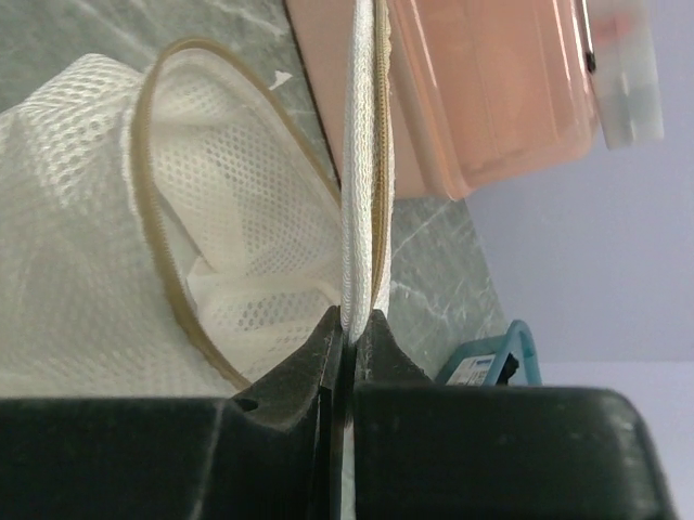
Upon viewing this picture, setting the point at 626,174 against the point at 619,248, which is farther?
the point at 619,248

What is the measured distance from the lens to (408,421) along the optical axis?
3.2 cm

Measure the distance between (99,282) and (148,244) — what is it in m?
0.026

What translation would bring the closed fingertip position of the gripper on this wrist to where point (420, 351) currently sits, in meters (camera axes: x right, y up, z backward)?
(0.081, -0.087, -0.386)

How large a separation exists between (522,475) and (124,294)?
0.489ft

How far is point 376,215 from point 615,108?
0.324 metres

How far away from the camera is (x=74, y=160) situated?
0.501ft

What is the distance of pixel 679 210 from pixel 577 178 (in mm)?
137

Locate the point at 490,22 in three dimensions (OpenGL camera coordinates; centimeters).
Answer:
(9.8, 16.2, -31.3)

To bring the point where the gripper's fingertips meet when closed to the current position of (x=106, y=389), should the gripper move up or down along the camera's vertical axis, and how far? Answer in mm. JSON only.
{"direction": "down", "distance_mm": 29}

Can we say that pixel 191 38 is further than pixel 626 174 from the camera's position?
No

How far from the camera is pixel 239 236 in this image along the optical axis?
0.825 feet

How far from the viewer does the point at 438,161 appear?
14.07 inches

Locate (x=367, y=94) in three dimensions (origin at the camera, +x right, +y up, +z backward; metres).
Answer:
(0.005, 0.042, -0.118)

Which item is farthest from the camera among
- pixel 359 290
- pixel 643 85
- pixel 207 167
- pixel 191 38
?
pixel 643 85

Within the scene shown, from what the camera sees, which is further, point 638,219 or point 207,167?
point 638,219

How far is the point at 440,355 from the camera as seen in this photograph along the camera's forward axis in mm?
580

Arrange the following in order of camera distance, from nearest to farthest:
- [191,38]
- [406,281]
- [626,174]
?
[191,38], [406,281], [626,174]

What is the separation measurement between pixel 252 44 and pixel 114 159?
0.817ft

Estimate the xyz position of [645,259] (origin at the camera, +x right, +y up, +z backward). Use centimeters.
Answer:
(43.4, 0.1, -65.4)

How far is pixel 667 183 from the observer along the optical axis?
0.581 meters

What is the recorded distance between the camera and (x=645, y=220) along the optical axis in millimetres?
621

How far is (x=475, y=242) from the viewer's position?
0.734 metres

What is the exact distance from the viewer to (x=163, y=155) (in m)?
0.228

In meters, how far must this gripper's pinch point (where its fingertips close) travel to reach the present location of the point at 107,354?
0.089

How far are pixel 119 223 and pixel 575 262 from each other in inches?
27.53

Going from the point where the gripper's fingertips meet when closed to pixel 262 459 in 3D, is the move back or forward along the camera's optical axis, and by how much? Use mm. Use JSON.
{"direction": "back", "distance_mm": 105}
